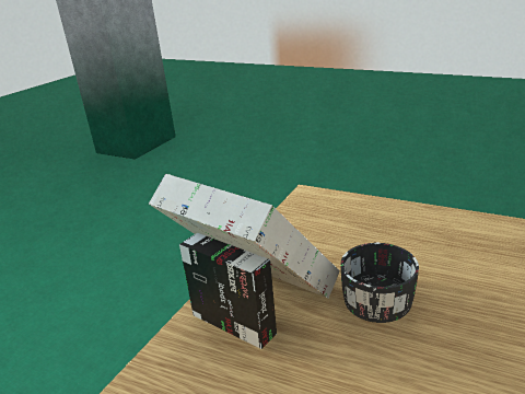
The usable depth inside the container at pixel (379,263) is 5.7 centimeters.
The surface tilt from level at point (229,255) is 0 deg.
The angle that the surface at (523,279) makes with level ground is 0 deg.
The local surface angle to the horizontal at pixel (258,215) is 39 deg.
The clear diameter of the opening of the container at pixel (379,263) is 9.8 centimeters.
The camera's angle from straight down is 63 deg.
